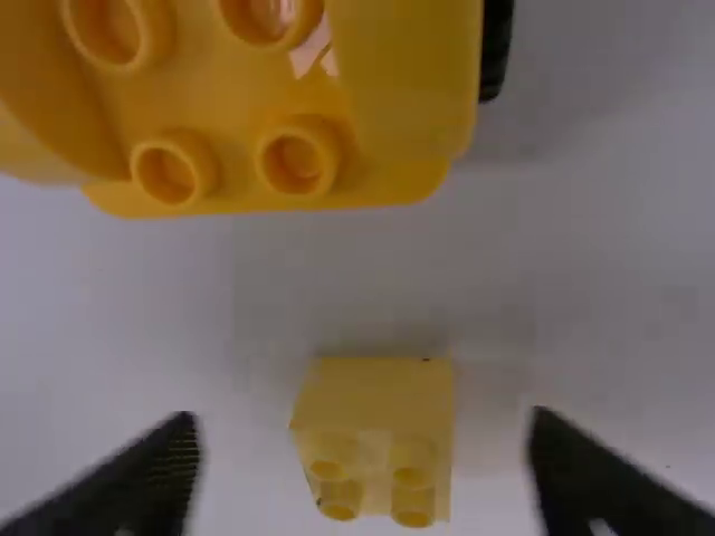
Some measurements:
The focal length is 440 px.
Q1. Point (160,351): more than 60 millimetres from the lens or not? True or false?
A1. true

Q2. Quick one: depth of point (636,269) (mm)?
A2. 75 millimetres

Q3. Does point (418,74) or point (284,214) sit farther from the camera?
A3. point (284,214)

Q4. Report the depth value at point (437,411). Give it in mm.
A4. 82 millimetres

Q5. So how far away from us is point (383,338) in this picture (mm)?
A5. 93 millimetres

